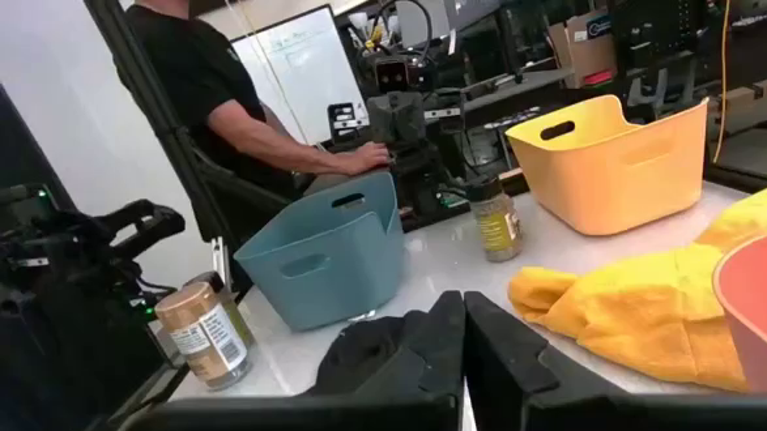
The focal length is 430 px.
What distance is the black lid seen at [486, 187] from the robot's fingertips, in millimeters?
roughly 421 millimeters
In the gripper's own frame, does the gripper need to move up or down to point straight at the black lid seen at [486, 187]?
down
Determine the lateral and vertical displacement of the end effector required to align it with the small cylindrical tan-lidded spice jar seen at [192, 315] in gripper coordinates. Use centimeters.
left by 26.4 centimeters / down by 18.5 centimeters
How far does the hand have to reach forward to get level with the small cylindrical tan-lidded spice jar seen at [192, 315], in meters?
roughly 0.301 meters
